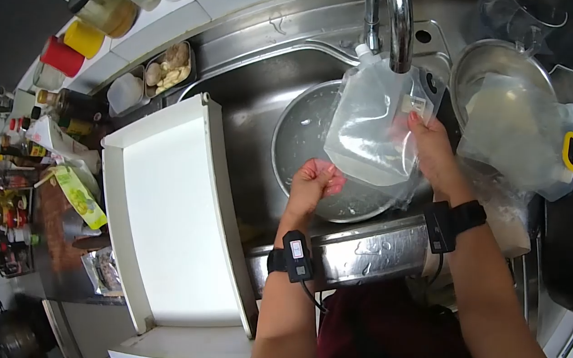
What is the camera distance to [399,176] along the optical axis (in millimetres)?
445

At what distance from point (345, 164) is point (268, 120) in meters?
0.329

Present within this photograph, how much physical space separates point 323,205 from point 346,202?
0.159ft

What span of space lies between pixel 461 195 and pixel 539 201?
0.753ft

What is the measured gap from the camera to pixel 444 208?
1.053ft

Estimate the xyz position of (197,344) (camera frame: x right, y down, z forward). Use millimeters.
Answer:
(-196, 318, 471)

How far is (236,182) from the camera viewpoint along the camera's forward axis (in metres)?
0.761

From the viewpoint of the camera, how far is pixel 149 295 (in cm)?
59.0

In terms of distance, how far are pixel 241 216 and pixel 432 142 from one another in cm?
52.5

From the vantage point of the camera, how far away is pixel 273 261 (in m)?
0.411

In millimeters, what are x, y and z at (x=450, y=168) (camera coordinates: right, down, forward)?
(240, -18, 362)

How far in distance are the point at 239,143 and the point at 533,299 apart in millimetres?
841

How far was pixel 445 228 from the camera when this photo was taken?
1.025ft

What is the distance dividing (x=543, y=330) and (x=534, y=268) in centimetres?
16.5

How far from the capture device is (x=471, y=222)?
0.315 metres

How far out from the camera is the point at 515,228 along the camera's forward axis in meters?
0.390

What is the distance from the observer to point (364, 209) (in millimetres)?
565

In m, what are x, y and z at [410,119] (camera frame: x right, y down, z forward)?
(0.195, -0.099, 0.411)
